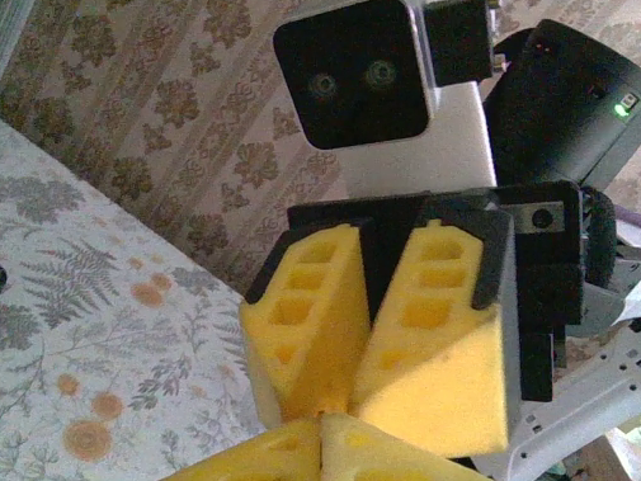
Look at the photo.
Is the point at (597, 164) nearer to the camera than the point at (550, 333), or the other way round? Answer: the point at (550, 333)
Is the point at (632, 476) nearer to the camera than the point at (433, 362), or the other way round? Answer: the point at (433, 362)
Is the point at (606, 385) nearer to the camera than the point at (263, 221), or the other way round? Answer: the point at (606, 385)
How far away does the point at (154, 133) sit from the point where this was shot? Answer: 28.6 in
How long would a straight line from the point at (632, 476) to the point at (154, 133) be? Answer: 33.0 in
